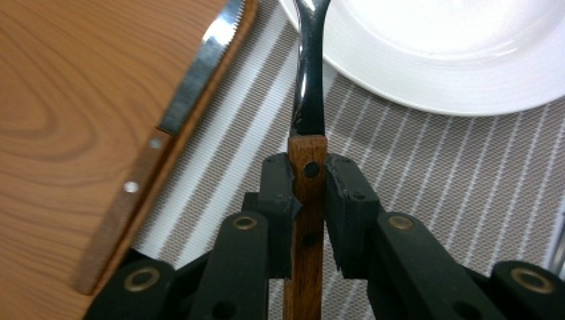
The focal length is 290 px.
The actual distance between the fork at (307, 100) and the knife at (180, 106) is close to 10.9 cm.
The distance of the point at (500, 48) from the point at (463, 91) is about 4.7 cm.
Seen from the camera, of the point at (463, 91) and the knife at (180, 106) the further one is the knife at (180, 106).
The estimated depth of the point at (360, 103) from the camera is 18.0 cm.
